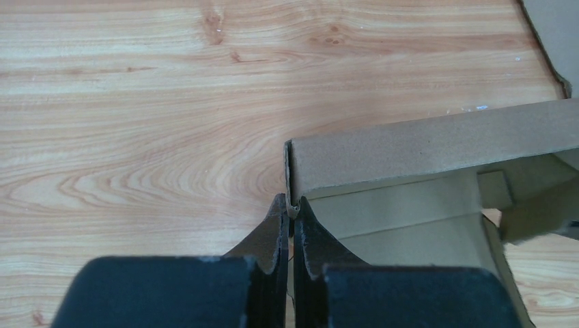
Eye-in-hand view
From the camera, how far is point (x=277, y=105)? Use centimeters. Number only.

21.1

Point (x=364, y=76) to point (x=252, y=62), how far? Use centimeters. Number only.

8.3

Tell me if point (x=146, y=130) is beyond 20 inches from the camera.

No

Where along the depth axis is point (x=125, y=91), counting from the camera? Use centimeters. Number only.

20.7

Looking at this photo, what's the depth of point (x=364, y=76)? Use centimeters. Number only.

21.9

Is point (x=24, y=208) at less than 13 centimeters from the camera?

No

